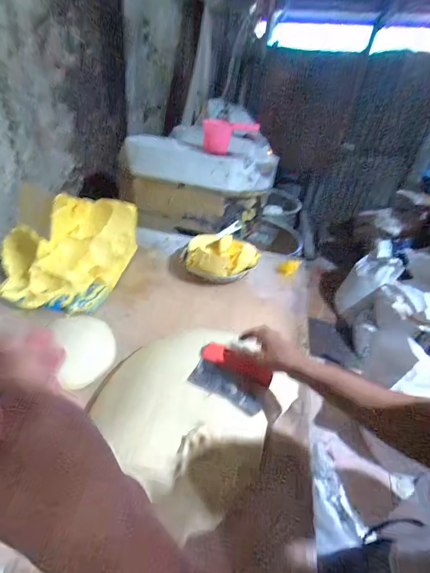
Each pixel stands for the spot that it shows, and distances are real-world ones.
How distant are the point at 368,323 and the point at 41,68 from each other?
79.29 inches

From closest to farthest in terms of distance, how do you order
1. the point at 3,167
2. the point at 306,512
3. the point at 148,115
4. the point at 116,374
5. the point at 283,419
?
the point at 306,512
the point at 283,419
the point at 116,374
the point at 3,167
the point at 148,115

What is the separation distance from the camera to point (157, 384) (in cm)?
63.9

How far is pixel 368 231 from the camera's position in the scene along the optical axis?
80.11 inches

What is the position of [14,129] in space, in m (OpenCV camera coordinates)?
(-0.780, -0.613, 1.115)

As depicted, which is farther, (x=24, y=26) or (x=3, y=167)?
(x=3, y=167)

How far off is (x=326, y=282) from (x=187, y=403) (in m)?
2.082

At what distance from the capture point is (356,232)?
7.015ft

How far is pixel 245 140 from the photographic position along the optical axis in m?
1.606

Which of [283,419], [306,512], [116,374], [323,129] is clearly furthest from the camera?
[323,129]

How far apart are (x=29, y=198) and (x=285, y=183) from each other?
1.469 meters

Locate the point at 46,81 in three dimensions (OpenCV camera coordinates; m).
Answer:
(-0.712, -0.866, 1.211)

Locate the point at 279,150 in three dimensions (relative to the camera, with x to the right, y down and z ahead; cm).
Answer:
(36.7, -78.0, 163.9)

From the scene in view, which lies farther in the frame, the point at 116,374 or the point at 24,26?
the point at 24,26

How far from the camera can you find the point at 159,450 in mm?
574

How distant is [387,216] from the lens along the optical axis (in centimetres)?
202.1

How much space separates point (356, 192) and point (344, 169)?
9.77 inches

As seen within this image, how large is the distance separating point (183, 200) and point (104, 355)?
31.53 inches

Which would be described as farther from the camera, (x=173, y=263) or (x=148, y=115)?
(x=148, y=115)

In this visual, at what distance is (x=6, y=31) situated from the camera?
3.201 ft

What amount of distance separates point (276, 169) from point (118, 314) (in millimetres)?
1391

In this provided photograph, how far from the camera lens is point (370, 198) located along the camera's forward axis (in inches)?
80.43

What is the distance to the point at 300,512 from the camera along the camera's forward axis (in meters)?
0.443
